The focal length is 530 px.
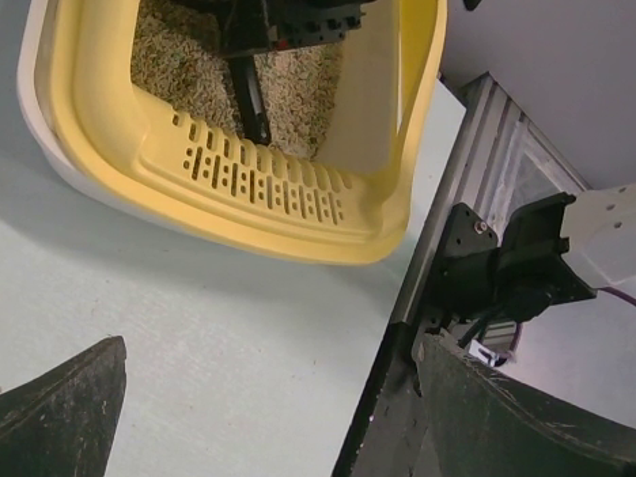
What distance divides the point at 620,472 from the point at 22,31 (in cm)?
42.6

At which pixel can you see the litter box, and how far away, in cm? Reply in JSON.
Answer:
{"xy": [272, 188], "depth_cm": 33.9}

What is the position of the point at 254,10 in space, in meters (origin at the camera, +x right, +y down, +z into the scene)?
(-0.044, -0.155, 0.369)

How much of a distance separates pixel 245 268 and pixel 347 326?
10.9 centimetres

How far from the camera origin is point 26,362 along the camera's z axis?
310 mm

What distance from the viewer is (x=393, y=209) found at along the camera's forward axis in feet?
1.307

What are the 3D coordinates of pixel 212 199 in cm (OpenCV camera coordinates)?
(-6.3, -2.3, 31.5)

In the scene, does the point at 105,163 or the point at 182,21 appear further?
the point at 182,21

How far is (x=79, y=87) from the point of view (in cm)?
28.6

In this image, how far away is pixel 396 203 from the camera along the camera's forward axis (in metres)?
0.401

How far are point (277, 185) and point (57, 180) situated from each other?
0.500 feet

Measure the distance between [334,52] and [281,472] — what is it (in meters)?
0.382

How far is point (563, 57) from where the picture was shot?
65.7 centimetres

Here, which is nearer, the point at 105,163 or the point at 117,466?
the point at 105,163

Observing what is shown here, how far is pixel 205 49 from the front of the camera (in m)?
0.426

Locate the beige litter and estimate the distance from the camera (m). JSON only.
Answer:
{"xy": [178, 65], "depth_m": 0.407}

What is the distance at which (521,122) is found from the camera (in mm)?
722

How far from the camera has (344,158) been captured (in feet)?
1.555

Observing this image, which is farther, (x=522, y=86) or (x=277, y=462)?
(x=522, y=86)
